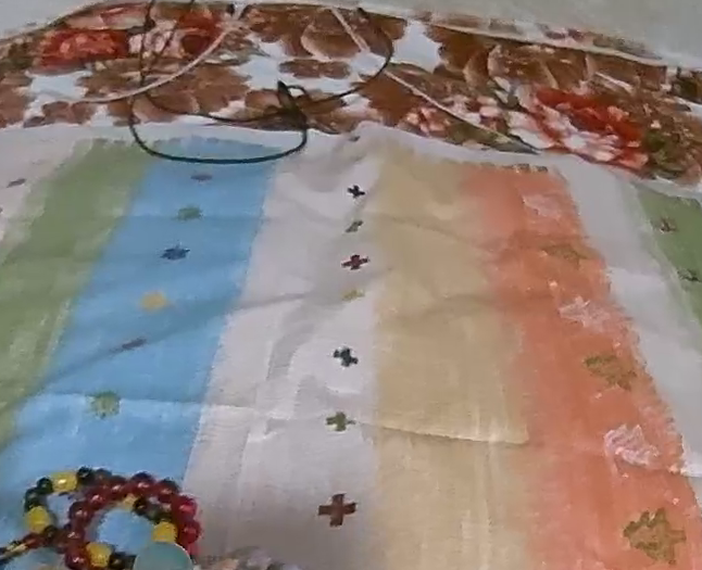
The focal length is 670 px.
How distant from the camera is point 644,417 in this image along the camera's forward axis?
1.374ft

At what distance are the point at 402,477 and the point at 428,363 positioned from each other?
0.320 feet

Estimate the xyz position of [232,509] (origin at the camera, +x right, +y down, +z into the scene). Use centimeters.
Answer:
(-6.0, 11.5, 32.5)

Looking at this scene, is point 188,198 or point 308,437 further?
point 188,198

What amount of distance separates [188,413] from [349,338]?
0.120m

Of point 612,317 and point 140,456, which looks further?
point 612,317

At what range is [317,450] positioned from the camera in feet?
1.189

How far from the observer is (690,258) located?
60.5 centimetres

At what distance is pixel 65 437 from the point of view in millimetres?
357

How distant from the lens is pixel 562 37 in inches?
36.08

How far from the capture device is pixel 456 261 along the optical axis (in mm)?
539

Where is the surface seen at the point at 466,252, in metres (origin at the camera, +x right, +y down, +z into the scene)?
(0.096, -0.029, 0.552)

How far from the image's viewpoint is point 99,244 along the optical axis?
1.716ft

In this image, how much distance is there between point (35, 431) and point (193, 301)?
153 mm

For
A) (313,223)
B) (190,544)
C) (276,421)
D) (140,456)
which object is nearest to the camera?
(190,544)

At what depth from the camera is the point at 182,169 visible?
0.636 m

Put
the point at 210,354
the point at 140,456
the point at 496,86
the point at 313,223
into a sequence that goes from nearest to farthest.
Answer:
the point at 140,456 → the point at 210,354 → the point at 313,223 → the point at 496,86

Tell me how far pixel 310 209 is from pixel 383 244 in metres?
0.079

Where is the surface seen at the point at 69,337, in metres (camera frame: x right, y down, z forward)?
(-0.192, 0.031, 0.429)

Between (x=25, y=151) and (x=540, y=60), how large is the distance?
659mm

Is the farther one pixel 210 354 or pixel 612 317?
pixel 612 317

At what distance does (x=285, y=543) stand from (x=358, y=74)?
0.650m

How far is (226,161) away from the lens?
655 mm
